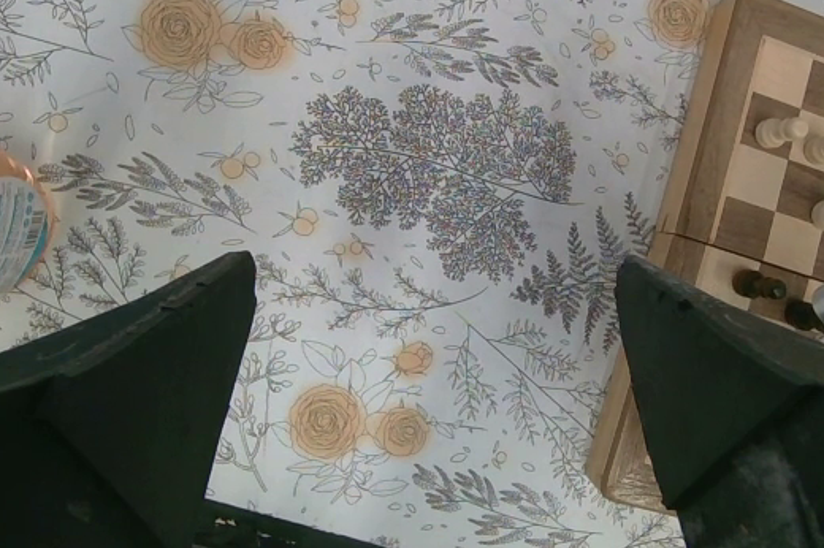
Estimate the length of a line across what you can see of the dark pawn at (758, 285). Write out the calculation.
Real size: about 2.6 cm
Opposite edges: (734, 281), (786, 290)
Apparent size = sqrt((786 - 734)^2 + (290 - 281)^2) = 53 px
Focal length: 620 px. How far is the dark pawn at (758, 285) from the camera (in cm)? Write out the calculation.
Distance = focal length * real size / apparent size = 620 * 2.6 / 53 = 30.4 cm
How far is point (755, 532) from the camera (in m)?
0.084
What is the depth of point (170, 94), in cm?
31.9
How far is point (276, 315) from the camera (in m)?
0.323
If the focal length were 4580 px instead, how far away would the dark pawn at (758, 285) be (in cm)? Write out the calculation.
Distance = focal length * real size / apparent size = 4580 * 2.6 / 53 = 224.7 cm
